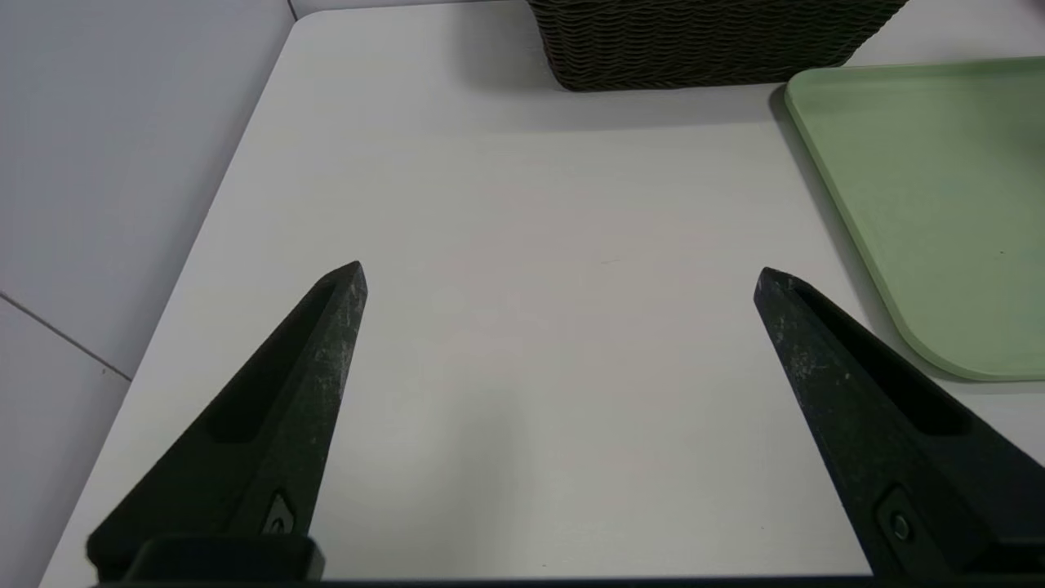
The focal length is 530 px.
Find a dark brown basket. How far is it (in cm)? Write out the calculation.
Pixel: (622, 43)
Edges: (544, 45), (860, 45)
Size in the image = 860 - 544 = 316 px
Actual size ≈ 23.7 cm
Distance = focal length × actual size / size in the image = 530 × 23.7 / 316 = 39.8 cm
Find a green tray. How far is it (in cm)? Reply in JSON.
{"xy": [923, 133], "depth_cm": 37.4}
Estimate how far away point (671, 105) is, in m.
0.412
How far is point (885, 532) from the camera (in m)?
0.079
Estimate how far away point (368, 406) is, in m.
0.279
